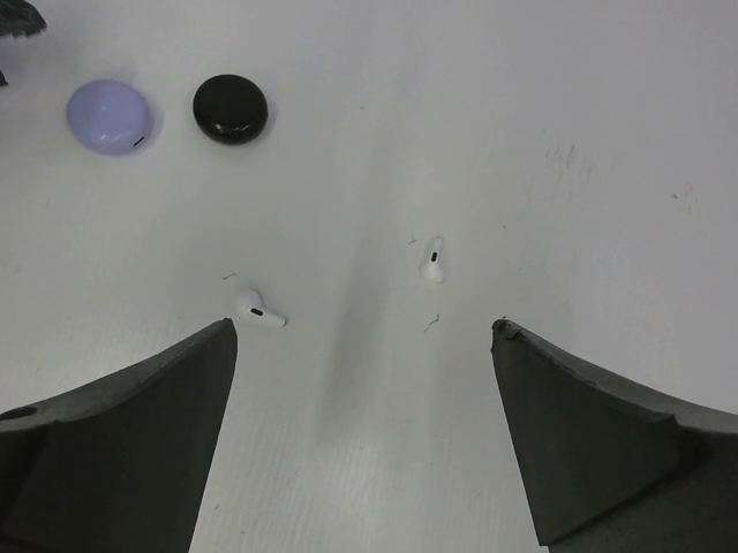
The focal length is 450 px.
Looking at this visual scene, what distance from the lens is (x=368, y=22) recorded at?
352mm

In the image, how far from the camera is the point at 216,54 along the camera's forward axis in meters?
0.323

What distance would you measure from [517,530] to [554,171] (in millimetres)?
257

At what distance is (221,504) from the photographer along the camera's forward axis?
0.257m

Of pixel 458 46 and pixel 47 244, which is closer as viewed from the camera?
pixel 47 244

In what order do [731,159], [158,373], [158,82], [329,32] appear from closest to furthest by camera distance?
[158,373], [158,82], [329,32], [731,159]

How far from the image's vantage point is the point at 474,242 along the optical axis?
32.2 cm

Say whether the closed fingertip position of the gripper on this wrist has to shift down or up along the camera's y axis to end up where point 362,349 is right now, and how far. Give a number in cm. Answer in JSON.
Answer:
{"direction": "down", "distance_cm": 2.9}

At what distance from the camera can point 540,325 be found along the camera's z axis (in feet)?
1.037

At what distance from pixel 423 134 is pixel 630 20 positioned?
9.45 inches

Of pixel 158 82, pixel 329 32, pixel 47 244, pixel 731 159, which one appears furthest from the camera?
pixel 731 159

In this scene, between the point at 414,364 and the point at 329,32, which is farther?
the point at 329,32

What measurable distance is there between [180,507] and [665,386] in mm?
339

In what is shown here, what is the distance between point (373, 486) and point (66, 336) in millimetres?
204

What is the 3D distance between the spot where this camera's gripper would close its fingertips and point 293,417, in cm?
14.9

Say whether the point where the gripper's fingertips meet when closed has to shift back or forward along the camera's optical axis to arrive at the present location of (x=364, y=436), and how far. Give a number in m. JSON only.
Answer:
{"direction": "forward", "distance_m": 0.129}

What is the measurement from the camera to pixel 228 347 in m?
0.140

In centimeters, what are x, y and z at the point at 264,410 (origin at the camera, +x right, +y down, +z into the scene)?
(-6.3, 8.1, 27.2)

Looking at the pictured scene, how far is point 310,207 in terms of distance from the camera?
1.009ft

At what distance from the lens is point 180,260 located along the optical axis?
0.285 metres

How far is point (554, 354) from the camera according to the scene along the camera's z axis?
4.34 inches

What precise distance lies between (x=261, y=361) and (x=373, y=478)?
0.326 feet

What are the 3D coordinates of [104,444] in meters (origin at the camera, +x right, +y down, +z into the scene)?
(-0.044, 0.028, 0.074)

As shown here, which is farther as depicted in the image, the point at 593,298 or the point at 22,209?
the point at 593,298

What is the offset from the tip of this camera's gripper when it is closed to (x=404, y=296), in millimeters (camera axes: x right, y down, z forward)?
(26, -4, 155)

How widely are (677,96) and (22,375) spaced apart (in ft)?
1.747

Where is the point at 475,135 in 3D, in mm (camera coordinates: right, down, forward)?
(82, -109, 344)
